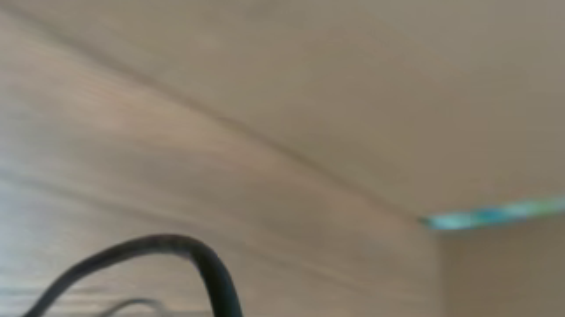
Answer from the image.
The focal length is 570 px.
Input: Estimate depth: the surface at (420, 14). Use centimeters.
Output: 58.4 centimeters
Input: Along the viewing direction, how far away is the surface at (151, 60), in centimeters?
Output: 65.2 centimeters
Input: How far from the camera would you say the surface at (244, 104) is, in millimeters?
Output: 742 millimeters
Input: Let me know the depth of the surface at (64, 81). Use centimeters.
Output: 59.2 centimeters
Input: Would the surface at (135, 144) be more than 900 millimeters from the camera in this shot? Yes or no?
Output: no
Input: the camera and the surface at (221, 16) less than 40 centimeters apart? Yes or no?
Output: no
